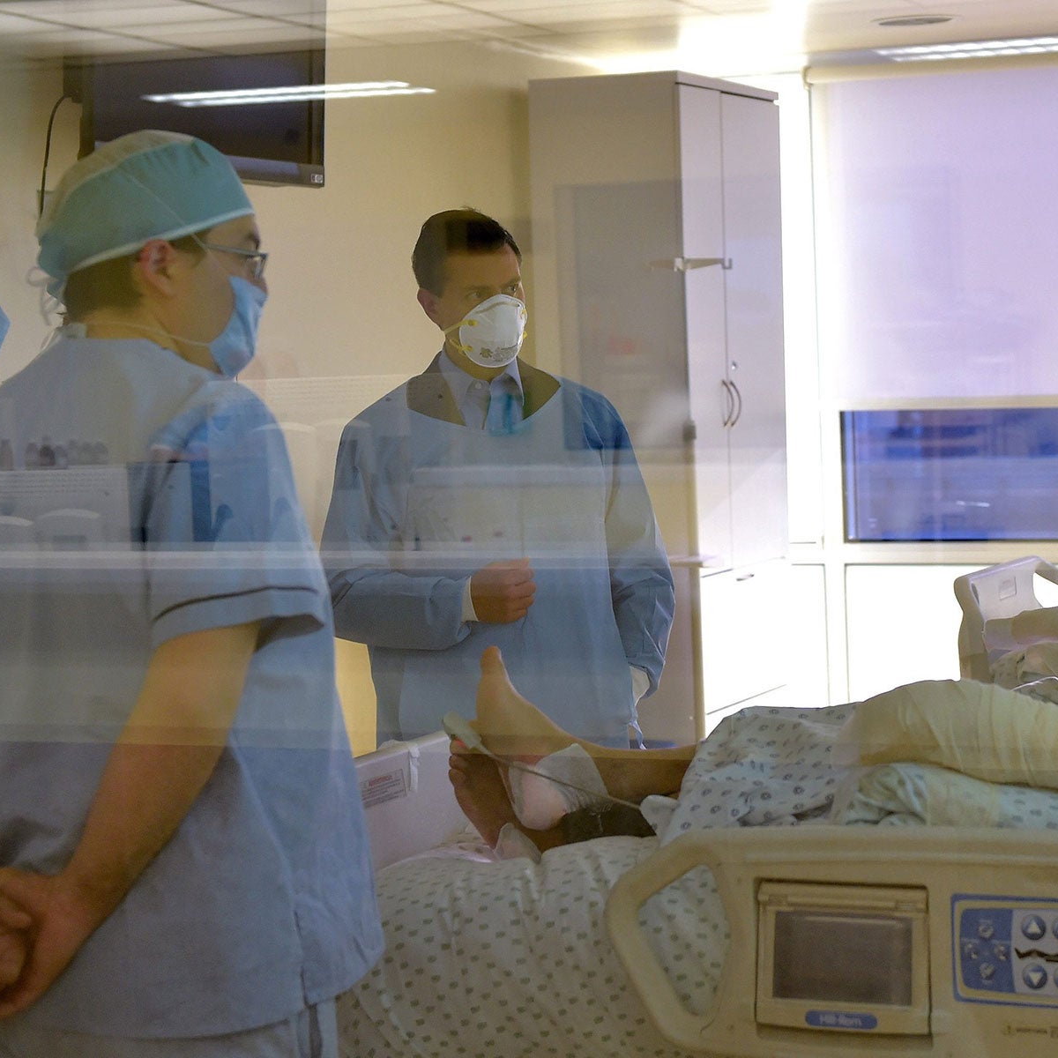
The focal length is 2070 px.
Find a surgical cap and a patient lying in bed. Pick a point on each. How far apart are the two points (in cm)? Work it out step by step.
Surgical cap: pixel (134, 201), depth ~ 245.1 cm
Patient lying in bed: pixel (1039, 710), depth ~ 255.0 cm
Gap across the image ~ 124.9 cm
Depth gap = 255.0 - 245.1 = 9.9 cm
Distance = sqrt(gap across the image**2 + depth gap**2) = sqrt(124.9**2 + 9.9**2) = 125.3 cm
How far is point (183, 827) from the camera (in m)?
2.43
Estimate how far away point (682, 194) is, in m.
2.56
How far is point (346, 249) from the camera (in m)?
2.60
